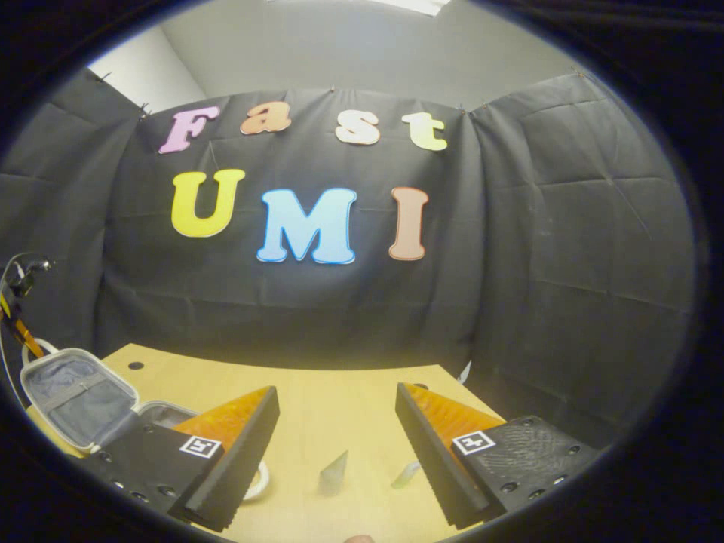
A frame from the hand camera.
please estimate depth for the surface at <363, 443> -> approximately 14.8 inches
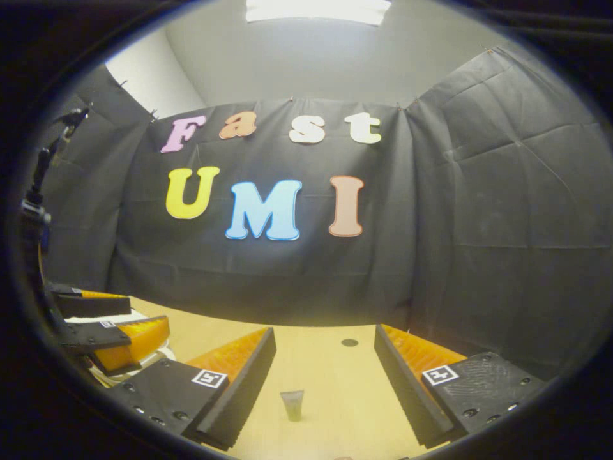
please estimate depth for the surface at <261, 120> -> approximately 39.3 inches
